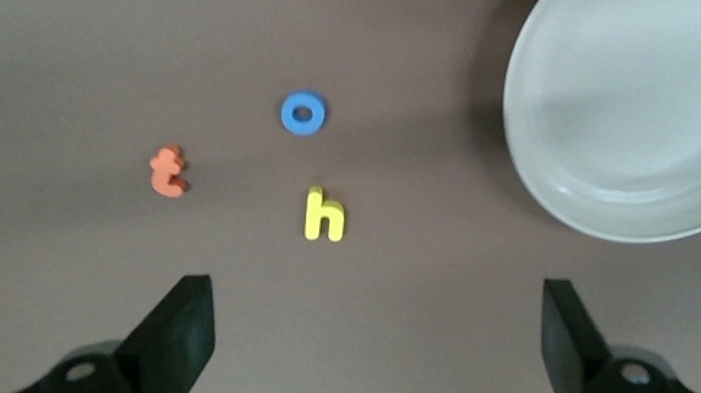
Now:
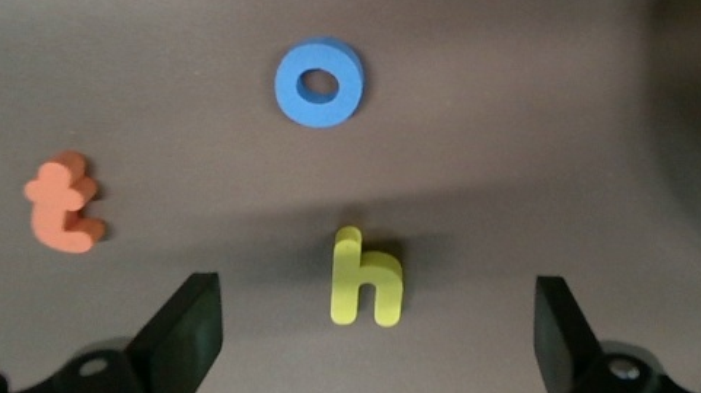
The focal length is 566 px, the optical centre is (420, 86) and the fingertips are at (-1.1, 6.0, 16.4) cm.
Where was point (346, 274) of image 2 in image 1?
[314, 211]
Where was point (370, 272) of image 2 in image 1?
[327, 210]
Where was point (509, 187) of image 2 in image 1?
[398, 163]
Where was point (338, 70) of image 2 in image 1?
[313, 108]
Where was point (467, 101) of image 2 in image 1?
[377, 121]
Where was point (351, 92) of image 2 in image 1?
[318, 118]
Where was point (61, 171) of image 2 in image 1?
[169, 153]
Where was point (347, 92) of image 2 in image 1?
[316, 118]
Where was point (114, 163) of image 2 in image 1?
[195, 149]
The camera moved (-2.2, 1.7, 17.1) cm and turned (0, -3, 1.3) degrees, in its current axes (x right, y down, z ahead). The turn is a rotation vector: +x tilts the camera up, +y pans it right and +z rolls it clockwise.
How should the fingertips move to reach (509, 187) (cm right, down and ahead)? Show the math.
Same point in image 1: (398, 163)
Lens distortion: small
Corrected for the turn = (398, 163) rotated by (0, 3, -1.3) degrees = (429, 163)
Parallax in x = 429 - 509 = -80 px
Pixels from centre = 429 - 420 = 9 px
Depth = (focal length * move right - pixels from centre * move ahead) / parallax = (566 * (-2.2) - 9 * 17.1) / (-80) = (-1245.2 - 153.9) / (-80) = -1399.1 / (-80) = 17.5 cm
Right of the camera = (x - centre x) * depth / focal length = (509 - 420) * 17.5 / 566 = 2.8 cm
Down from the camera = (y - centre y) * depth / focal length = (187 - 86) * 17.5 / 566 = 3.1 cm
From the fingertips = (right, down, depth) - fingertips = (2.8, 3.1, 17.5) - (-1.1, 6.0, 16.4) = (3.9, -2.9, 1.1) cm
Between the fingers? no
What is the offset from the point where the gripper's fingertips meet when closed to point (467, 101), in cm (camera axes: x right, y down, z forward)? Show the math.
Same point in image 1: (377, 121)
Lens distortion: small
Corrected for the turn = (377, 121) rotated by (0, 3, -1.3) degrees = (408, 122)
Parallax in x = 408 - 467 = -59 px
Pixels from centre = 408 - 420 = -12 px
Depth = (focal length * move right - pixels from centre * move ahead) / parallax = (566 * (-2.2) - (-12) * 17.1) / (-59) = (-1245.2 - (-205.2)) / (-59) = -1040 / (-59) = 17.6 cm
Right of the camera = (x - centre x) * depth / focal length = (467 - 420) * 17.6 / 566 = 1.5 cm
Down from the camera = (y - centre y) * depth / focal length = (101 - 86) * 17.6 / 566 = 0.5 cm
From the fingertips = (right, down, depth) - fingertips = (1.5, 0.5, 17.6) - (-1.1, 6.0, 16.4) = (2.6, -5.5, 1.2) cm
Between the fingers? no
